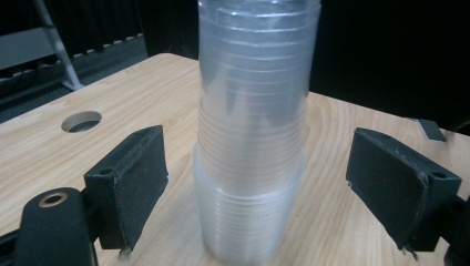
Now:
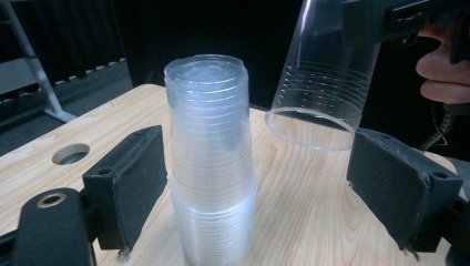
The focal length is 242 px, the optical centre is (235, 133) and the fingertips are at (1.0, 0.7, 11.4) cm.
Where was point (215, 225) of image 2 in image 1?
[245, 213]
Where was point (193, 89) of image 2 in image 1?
[239, 24]
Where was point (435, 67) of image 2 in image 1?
out of view
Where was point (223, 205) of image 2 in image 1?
[258, 189]
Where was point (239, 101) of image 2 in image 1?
[303, 51]
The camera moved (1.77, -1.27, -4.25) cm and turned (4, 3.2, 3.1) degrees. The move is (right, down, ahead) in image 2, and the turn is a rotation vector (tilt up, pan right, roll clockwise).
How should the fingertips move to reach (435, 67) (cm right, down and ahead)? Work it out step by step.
Same point in image 1: out of view, so can't triangulate
Estimated depth ≈ 17.3 cm
Right of the camera ≈ 14.5 cm
Down from the camera ≈ -4.8 cm
Offset = (right, down, depth) - fingertips = (14.5, -4.8, 17.3) - (1.0, 0.7, 11.4) = (13.5, -5.5, 5.9) cm
Between the fingers? no
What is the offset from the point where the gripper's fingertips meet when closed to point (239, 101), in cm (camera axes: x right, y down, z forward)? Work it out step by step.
Same point in image 1: (303, 51)
Lens distortion: small
Corrected for the turn = (303, 51) rotated by (-4, -3.2, -3.1) degrees = (283, 67)
Shift in x = 283 - 239 = 44 px
Pixels from centre = 283 - 235 = 48 px
Depth = (focal length * move right - pixels from centre * move ahead) / shift = (242 * 1.77 - 48 * (-4.25)) / 44 = (428.34 - (-204)) / 44 = 632.34 / 44 = 14.4 cm
Right of the camera = (x - centre x) * depth / focal length = (239 - 235) * 14.4 / 242 = 0.2 cm
Down from the camera = (y - centre y) * depth / focal length = (101 - 133) * 14.4 / 242 = -1.9 cm
Offset = (right, down, depth) - fingertips = (0.2, -1.9, 14.4) - (1.0, 0.7, 11.4) = (-0.8, -2.6, 3.0) cm
Between the fingers? no
